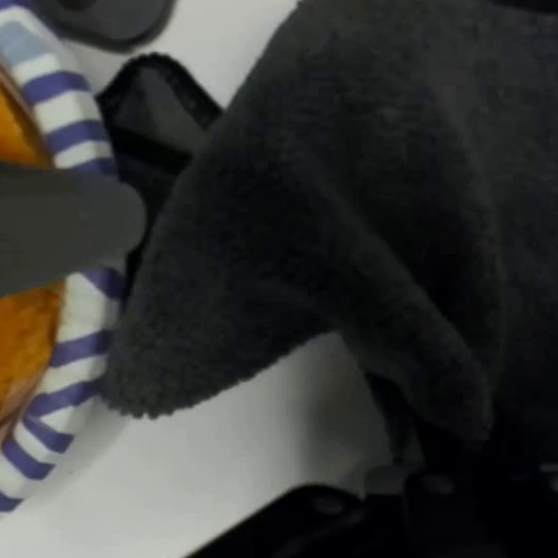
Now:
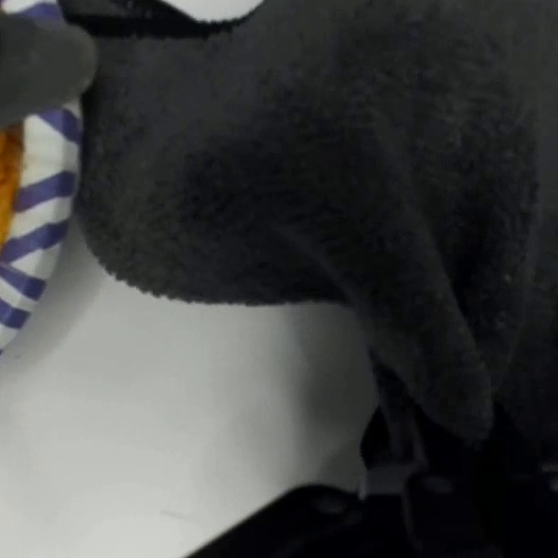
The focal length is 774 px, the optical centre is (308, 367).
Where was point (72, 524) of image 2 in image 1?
out of view
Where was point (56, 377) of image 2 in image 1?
[83, 500]
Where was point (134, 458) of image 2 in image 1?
out of view
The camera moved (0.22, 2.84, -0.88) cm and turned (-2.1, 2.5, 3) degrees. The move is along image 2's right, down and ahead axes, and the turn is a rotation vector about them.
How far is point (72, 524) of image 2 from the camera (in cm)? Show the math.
In image 1: out of view, so can't triangulate
Estimated depth ≈ 21.7 cm
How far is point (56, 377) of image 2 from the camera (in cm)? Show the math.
In image 1: (83, 500)
Lens distortion: small
Without the rotation = (83, 500) rotated by (2.1, -2.5, -3) degrees = (54, 485)
Shift in y = 485 - 377 = 108 px
Pixels from centre = 485 - 367 = 118 px
Depth = (focal length × move down - pixels from centre × move ahead) / shift = (774 × 2.84 - 118 × (-0.88)) / 108 = (2198.16 - (-103.84)) / 108 = 2302 / 108 = 21.3 cm
